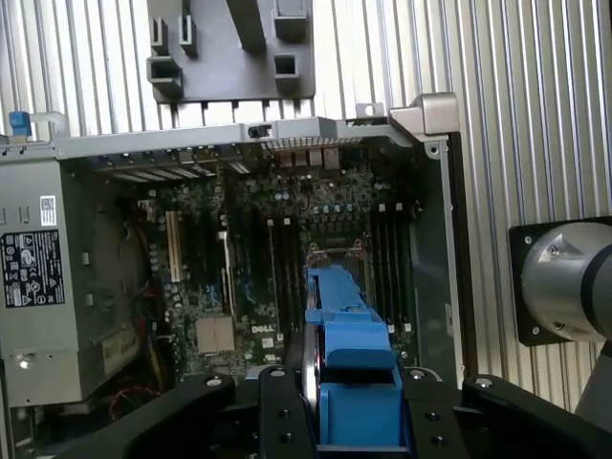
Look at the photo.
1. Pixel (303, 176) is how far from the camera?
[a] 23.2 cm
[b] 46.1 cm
b
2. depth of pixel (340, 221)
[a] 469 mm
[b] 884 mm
a
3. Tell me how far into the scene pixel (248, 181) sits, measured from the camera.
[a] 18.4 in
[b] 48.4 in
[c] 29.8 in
a
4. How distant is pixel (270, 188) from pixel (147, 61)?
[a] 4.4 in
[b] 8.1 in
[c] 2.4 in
b
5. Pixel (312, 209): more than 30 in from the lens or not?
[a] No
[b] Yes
a
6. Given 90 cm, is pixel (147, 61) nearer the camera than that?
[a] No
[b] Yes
b
